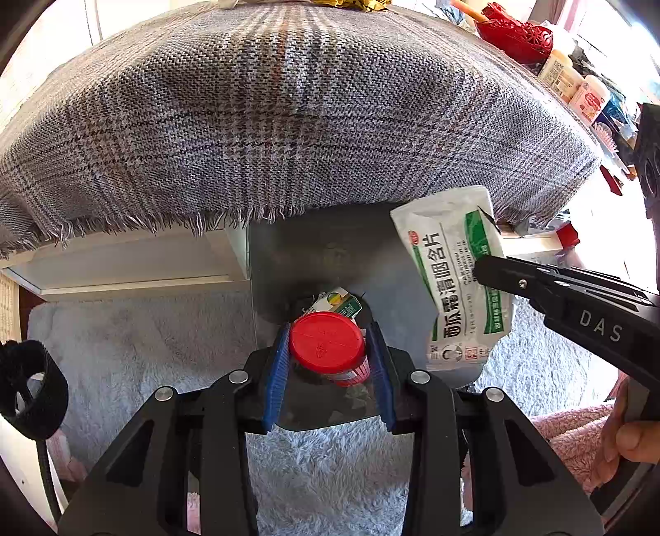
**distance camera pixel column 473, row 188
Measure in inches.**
5.6 in

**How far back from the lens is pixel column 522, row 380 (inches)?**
16.3 in

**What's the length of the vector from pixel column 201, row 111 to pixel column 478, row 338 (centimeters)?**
22.2 cm

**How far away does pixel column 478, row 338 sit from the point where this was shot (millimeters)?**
147 mm

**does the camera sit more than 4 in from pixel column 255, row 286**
Yes

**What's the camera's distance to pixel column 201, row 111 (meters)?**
0.107 m

